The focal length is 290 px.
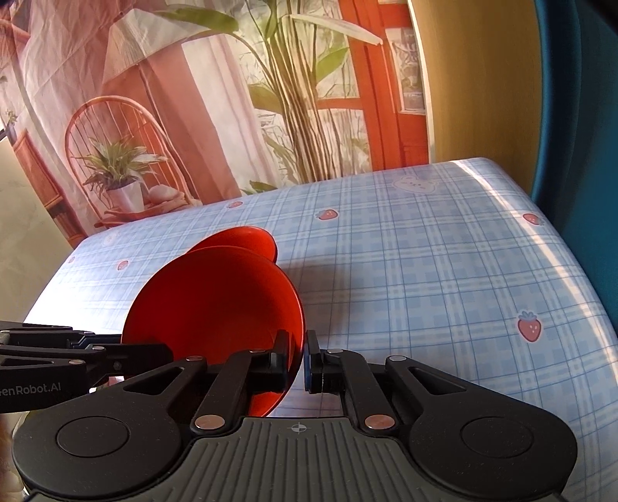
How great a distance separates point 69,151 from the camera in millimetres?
590

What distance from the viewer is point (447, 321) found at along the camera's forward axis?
221 millimetres

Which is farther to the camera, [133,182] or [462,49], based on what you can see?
[133,182]

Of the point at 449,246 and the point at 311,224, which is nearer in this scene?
the point at 449,246

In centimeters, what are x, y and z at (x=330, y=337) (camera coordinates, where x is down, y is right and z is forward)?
(5.9, 2.9, 24.8)

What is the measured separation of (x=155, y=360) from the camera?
0.144 metres

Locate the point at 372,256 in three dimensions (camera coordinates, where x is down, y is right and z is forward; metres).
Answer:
(-0.014, 0.081, 0.304)

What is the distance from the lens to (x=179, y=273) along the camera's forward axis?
0.562 ft

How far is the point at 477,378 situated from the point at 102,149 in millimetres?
850

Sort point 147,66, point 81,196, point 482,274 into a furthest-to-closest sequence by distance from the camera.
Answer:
1. point 81,196
2. point 147,66
3. point 482,274

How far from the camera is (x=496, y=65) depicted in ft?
1.062

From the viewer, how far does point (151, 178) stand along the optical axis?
2.050ft

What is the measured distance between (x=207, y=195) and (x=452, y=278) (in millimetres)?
567

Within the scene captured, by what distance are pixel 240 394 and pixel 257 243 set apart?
21.9 centimetres

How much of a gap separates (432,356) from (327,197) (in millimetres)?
284

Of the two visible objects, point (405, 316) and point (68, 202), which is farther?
point (68, 202)

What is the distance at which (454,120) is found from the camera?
15.76 inches

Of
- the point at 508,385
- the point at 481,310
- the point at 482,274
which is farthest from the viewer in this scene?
the point at 482,274

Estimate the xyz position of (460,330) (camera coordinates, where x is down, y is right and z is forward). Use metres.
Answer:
(0.051, 0.138, 0.211)

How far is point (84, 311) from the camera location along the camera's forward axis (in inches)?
15.20

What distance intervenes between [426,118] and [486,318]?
0.357 meters

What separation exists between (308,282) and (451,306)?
0.480 ft

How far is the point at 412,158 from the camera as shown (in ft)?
1.494
